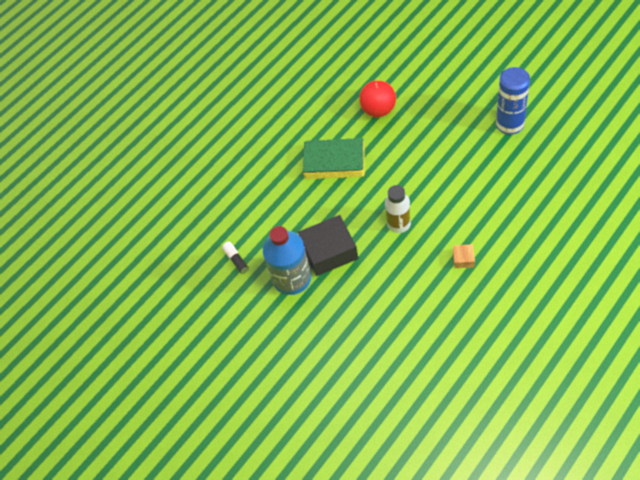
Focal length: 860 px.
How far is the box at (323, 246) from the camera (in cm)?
150.5
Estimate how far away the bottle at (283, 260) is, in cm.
141.9
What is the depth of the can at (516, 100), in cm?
150.5
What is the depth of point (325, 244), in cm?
148.5
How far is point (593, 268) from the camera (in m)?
1.45
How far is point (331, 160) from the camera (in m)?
1.60
